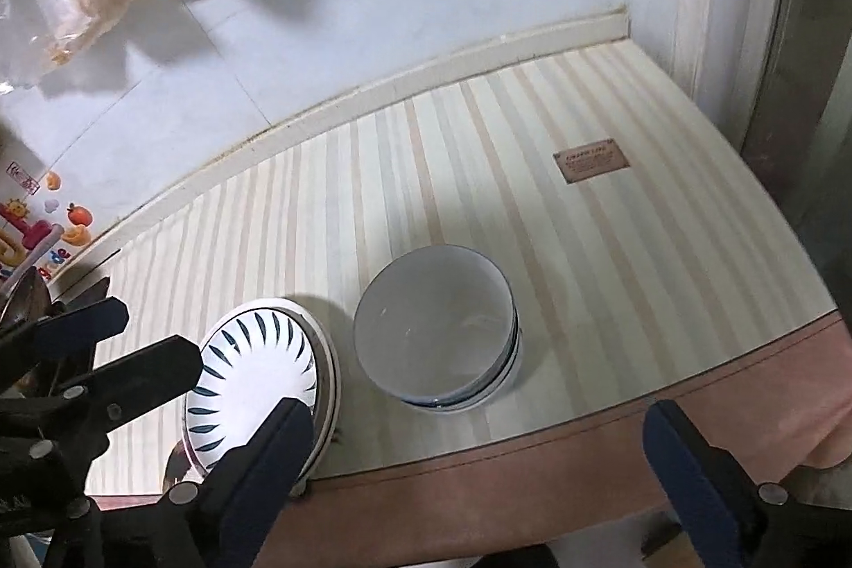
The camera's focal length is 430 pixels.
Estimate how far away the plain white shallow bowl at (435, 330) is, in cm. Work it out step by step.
Actual size ≈ 11.6 cm
Opposite edges: (380, 388), (497, 267)
Size in pixels = √((497 − 380)² + (388 − 267)²) = 168 px
Depth = focal length × actual size / size in pixels = 430 × 11.6 / 168 = 29.7 cm
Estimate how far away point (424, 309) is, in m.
0.300
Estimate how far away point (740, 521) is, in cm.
6.0
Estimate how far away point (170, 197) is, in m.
0.572
